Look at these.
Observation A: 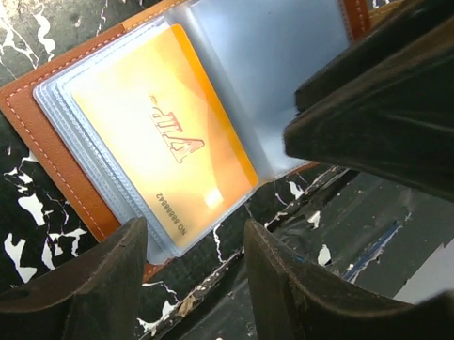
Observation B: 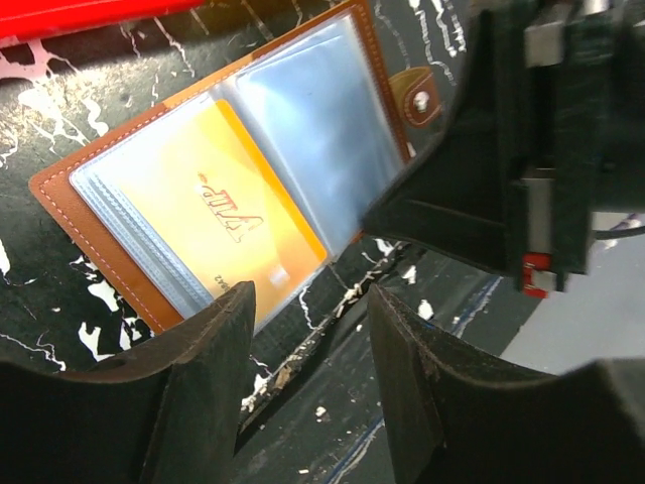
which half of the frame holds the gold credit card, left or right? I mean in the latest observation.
left
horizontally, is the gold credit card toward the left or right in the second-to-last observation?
left
